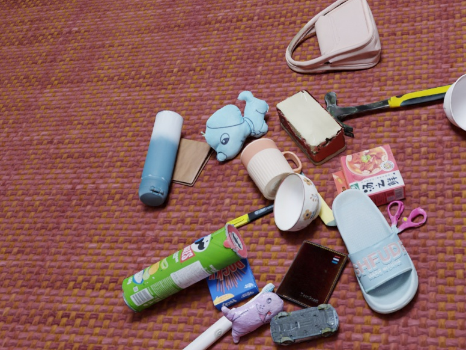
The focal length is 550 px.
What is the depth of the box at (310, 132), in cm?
119.2
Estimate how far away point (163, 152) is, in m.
1.18
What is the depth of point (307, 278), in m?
1.01
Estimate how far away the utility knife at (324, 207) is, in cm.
111.5
